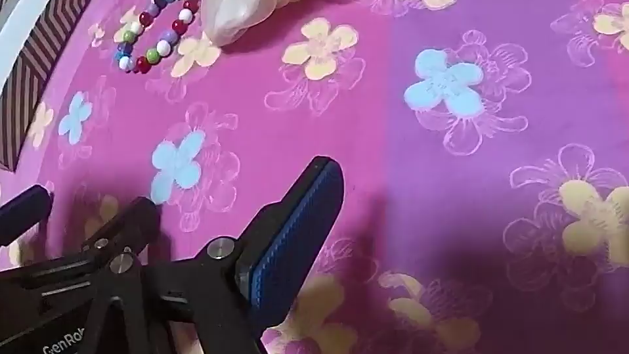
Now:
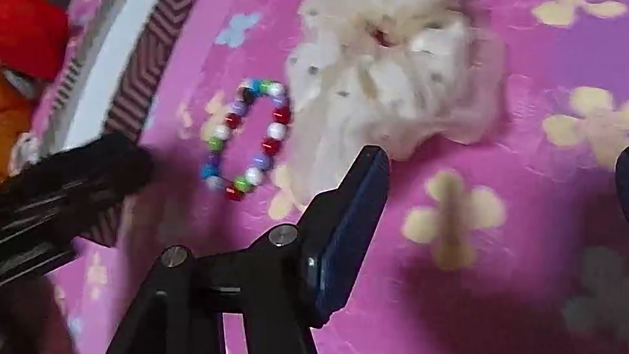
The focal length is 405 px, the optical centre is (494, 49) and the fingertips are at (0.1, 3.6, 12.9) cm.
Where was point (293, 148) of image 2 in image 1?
[198, 24]
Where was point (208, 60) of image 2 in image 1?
out of view
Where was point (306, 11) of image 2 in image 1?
out of view
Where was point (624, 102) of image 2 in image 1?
out of view
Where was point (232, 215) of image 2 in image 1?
[139, 85]
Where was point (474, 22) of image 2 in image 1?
out of view
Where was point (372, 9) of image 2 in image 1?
out of view
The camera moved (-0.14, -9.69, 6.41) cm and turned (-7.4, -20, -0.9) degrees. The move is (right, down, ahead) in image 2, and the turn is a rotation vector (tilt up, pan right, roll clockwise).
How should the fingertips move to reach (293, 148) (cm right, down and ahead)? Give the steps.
Same point in image 1: (198, 24)
Lens distortion: too large to triangulate
Depth ≈ 15.6 cm
Right of the camera ≈ -8.7 cm
Down from the camera ≈ 4.3 cm
From the fingertips = (right, down, depth) − fingertips = (-8.7, 4.3, 15.6) − (0.1, 3.6, 12.9) = (-8.8, 0.7, 2.7) cm
Between the fingers? no
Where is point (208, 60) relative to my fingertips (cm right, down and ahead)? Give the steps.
Same point in image 1: out of view, so can't triangulate
Depth ≈ 24.7 cm
Right of the camera ≈ -21.3 cm
Down from the camera ≈ 0.8 cm
From the fingertips = (right, down, depth) − fingertips = (-21.3, 0.8, 24.7) − (0.1, 3.6, 12.9) = (-21.4, -2.8, 11.8) cm
Between the fingers? no
